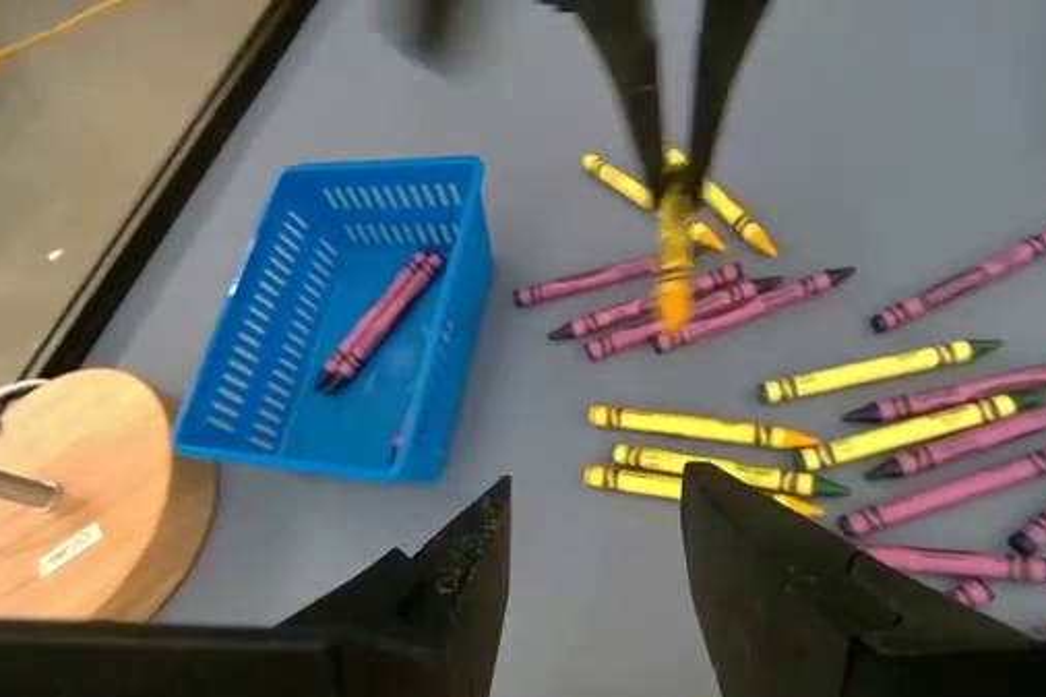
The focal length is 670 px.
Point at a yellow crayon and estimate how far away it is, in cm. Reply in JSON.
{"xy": [964, 350], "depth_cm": 25.8}
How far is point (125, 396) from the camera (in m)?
0.333
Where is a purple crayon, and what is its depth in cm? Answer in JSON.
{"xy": [1042, 245], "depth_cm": 26.7}
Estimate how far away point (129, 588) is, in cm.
29.4
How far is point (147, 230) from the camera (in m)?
0.419
